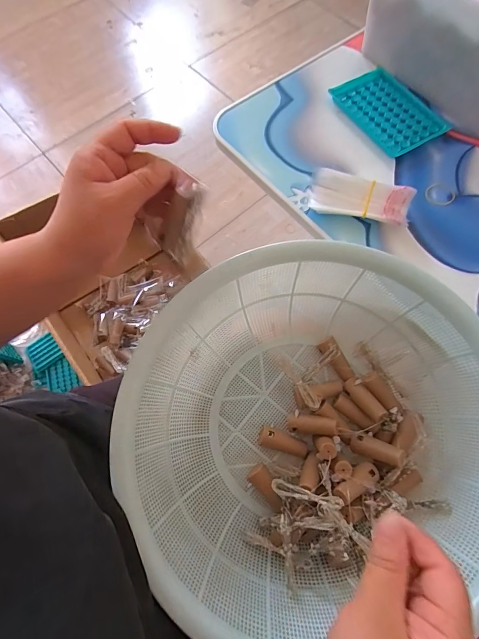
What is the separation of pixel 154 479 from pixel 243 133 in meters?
0.404

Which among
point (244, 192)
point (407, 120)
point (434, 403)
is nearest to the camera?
point (434, 403)

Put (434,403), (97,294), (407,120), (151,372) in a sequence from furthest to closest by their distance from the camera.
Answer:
(97,294), (407,120), (434,403), (151,372)

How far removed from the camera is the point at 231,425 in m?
0.379

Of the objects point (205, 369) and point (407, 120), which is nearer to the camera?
point (205, 369)

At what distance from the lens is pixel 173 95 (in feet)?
4.652

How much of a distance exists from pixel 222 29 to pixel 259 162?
1.271m

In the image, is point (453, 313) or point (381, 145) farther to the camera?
point (381, 145)

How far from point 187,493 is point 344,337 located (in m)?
0.232

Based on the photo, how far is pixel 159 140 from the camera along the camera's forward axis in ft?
0.899

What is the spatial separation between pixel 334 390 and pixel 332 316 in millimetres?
80

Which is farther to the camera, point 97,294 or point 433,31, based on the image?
point 97,294

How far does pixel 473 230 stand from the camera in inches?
15.04

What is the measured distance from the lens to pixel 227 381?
0.391 m

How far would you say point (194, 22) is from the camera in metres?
1.332

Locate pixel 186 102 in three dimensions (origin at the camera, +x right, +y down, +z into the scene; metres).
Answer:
(-0.217, -0.882, 1.409)

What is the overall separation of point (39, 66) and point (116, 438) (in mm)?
1492

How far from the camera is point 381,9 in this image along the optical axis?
1.396 ft

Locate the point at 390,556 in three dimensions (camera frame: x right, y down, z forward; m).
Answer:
(0.090, 0.141, 0.206)

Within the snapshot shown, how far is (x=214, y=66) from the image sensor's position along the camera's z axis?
1.259m

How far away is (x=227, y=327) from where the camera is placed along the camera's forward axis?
0.371 metres

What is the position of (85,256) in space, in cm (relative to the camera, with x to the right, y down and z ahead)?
(-11.5, -4.7, 26.0)

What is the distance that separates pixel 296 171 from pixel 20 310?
320 millimetres
